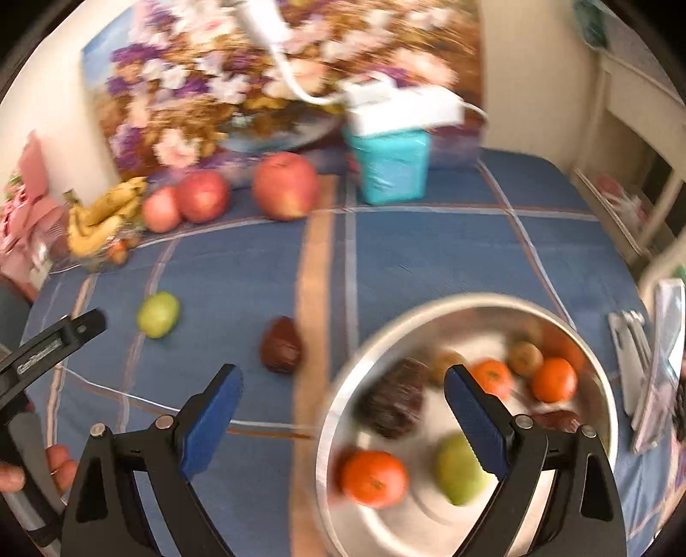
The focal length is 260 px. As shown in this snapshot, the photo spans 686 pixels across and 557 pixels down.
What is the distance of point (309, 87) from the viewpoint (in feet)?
0.80

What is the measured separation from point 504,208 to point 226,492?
1.331ft

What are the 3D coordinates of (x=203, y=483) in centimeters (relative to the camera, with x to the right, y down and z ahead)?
(-11.3, 15.4, 15.1)

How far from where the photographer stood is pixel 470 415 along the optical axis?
0.08 m

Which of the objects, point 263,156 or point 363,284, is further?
point 263,156

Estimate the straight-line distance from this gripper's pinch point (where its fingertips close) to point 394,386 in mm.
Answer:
51

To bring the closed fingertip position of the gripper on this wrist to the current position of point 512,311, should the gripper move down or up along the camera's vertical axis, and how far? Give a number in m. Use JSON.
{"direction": "up", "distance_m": 0.024}

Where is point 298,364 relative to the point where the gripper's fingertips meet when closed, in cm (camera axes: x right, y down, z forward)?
(-3.2, 1.4, 5.4)

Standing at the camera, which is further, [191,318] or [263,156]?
[263,156]

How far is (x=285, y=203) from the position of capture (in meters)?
0.26

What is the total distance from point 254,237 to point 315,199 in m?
0.08

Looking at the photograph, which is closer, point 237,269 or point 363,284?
point 363,284

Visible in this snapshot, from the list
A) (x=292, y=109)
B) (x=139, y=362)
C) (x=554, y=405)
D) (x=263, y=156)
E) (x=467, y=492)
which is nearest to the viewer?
(x=467, y=492)

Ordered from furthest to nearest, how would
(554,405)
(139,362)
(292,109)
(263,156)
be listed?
(263,156) > (292,109) > (139,362) > (554,405)

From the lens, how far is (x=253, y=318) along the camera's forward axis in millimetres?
223

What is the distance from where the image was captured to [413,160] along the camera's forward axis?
24.0 centimetres

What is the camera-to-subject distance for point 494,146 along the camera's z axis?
0.35m

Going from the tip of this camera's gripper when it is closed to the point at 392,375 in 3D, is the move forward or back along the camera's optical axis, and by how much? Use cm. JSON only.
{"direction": "forward", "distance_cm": 3.8}

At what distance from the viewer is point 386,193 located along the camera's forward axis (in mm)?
274

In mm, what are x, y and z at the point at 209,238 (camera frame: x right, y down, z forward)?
(-164, -69, 292)

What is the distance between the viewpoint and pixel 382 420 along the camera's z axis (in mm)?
149

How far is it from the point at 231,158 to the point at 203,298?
0.21 meters

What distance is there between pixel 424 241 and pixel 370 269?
6.4 centimetres

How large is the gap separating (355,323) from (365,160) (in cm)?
16.2

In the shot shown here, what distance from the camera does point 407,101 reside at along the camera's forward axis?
19.5 centimetres

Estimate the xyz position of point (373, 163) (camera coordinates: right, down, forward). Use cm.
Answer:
(3.1, -13.2, 24.0)

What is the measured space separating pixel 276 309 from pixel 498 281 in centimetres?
20.2
